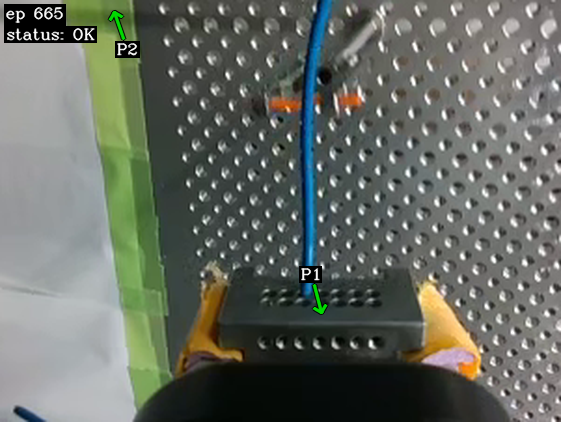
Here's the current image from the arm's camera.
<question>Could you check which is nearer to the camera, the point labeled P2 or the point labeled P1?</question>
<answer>The point labeled P1, by the look of it.</answer>
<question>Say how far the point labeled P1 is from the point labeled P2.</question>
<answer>roughly 12.8 in</answer>
